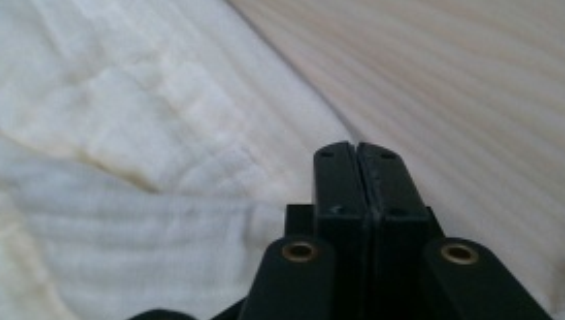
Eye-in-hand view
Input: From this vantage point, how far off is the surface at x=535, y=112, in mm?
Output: 146
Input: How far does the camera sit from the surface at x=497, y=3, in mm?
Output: 171
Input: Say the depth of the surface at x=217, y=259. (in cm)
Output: 11.0
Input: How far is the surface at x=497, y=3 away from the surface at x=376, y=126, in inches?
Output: 3.0
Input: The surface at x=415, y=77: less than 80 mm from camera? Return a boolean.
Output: False
